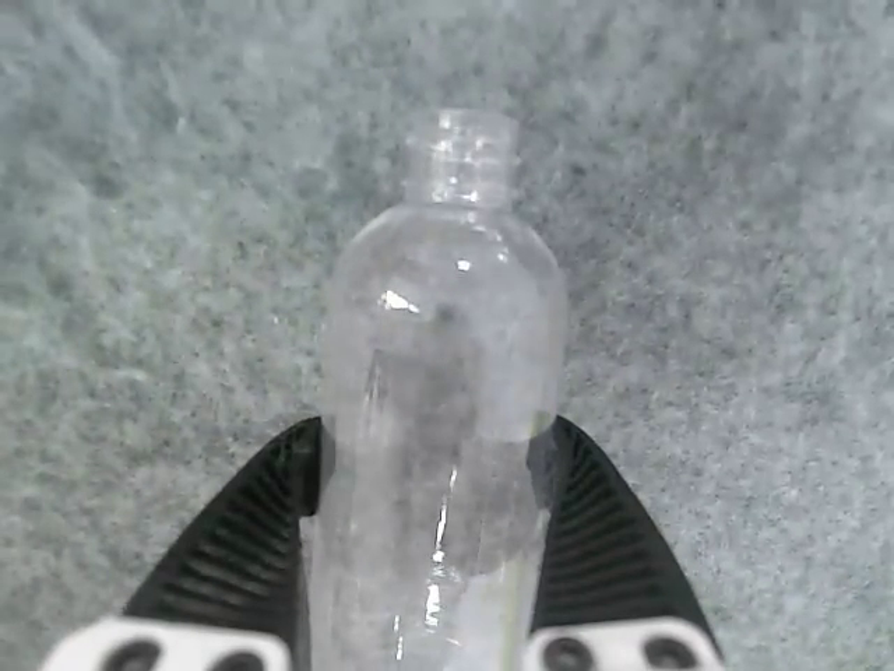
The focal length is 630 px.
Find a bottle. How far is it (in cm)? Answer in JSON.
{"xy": [449, 306], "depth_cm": 12.7}
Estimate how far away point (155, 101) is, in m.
0.118
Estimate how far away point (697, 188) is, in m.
0.138
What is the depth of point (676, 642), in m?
0.077
